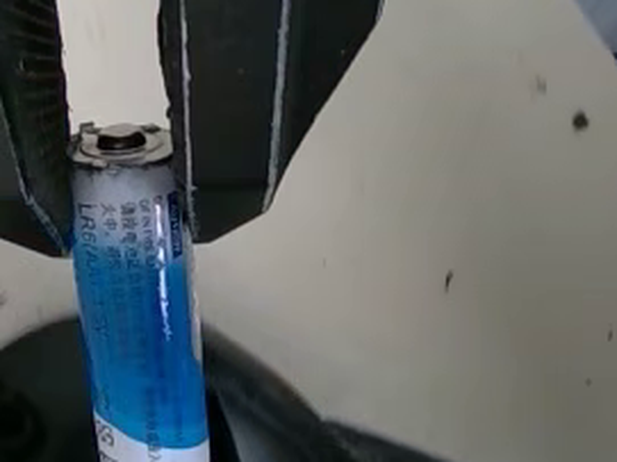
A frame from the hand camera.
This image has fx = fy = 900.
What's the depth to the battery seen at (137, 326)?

9.7 cm

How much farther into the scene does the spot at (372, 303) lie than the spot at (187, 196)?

6.6 cm

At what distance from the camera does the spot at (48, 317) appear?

13.3 cm

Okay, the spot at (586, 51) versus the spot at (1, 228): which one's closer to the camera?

the spot at (1, 228)

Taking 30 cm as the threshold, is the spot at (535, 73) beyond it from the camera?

no

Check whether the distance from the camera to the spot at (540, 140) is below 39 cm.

yes

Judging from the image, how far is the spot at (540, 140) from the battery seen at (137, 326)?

9.3 cm

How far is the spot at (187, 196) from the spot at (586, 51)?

10.5 cm

